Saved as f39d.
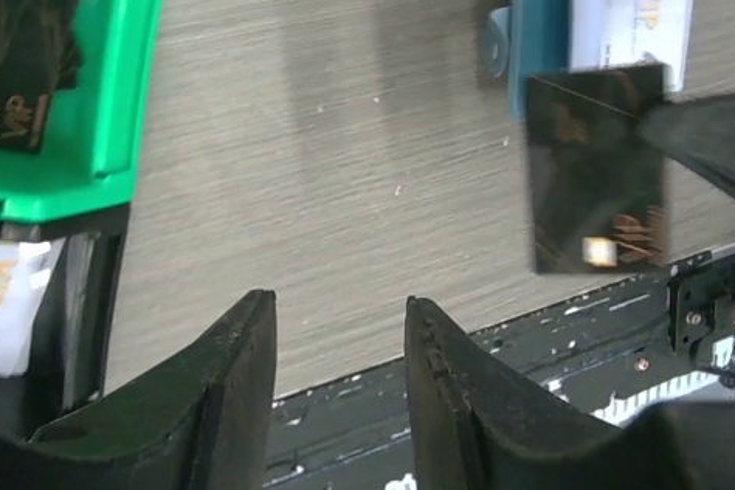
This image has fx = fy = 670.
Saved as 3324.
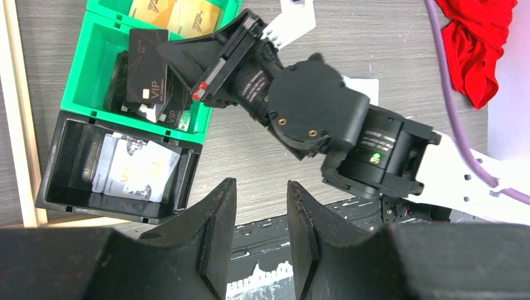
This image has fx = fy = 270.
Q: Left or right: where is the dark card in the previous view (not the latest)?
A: right
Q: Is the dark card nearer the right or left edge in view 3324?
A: left
